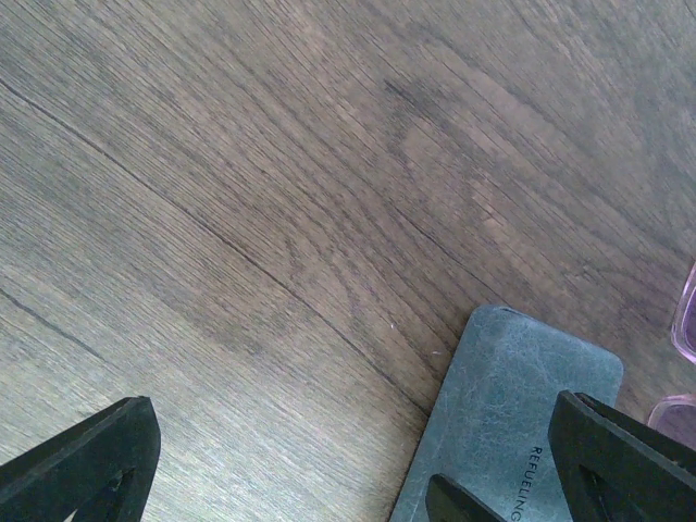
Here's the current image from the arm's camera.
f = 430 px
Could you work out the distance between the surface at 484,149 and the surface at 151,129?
14.5 centimeters
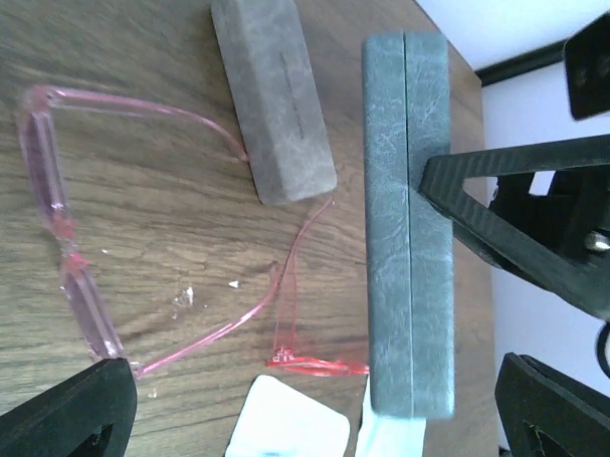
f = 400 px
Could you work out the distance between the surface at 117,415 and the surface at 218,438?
20.5 centimeters
